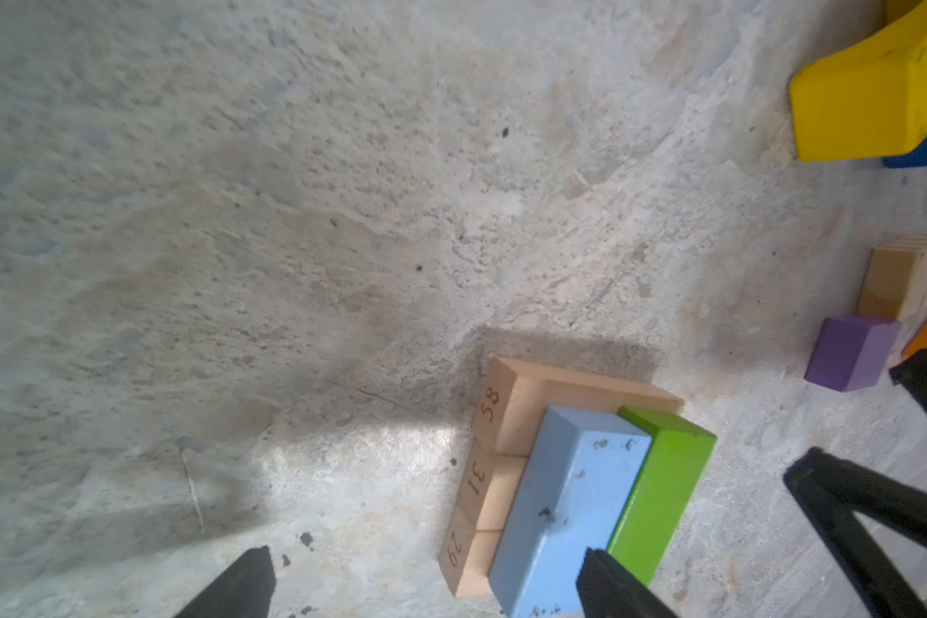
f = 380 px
After rotating this photo by 360 degrees, is the tan block at (x=467, y=554) to the left or right of the green bar at (x=673, y=467)?
left

If someone blew on the yellow block at (x=875, y=95) from the side facing away from the middle of the photo, which way would it drift in the image, left or right?
left

If the image were flipped so that up becomes down, which side of the yellow block at (x=875, y=95) would the light-blue bar at (x=587, y=458) be on, right or left?
left

Suppose the green bar at (x=673, y=467) and the tan block at (x=467, y=554) switched positions. On which side of the green bar at (x=673, y=467) would the tan block at (x=467, y=554) then be, left or right?
right

